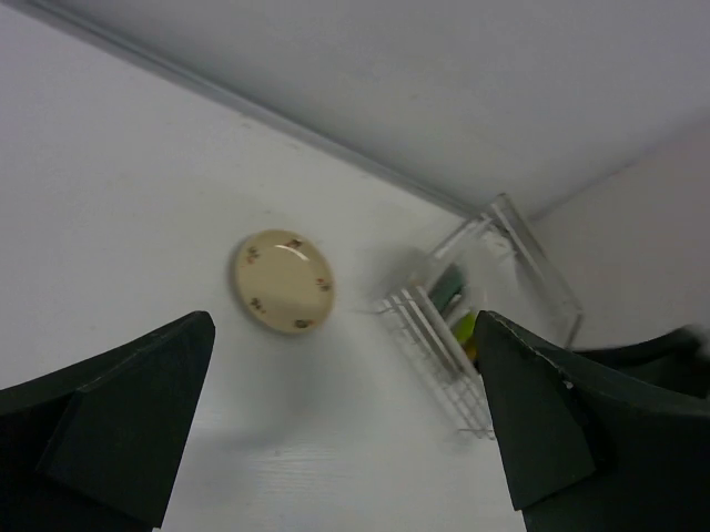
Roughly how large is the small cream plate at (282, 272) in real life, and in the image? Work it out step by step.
Real span ≈ 14.6 cm
Edges: (256, 234), (312, 327)
Span in the image = √((312 - 256)² + (327 - 234)²) = 109 px
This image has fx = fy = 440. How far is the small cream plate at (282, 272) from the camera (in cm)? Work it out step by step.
Distance = focal length × real span / span in the image = 440 × 14.6 / 109 = 58.9 cm
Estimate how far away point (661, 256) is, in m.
0.79
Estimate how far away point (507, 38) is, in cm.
63.2
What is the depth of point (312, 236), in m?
0.65
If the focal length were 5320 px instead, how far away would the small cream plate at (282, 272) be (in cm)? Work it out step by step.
Distance = focal length × real span / span in the image = 5320 × 14.6 / 109 = 712.6 cm
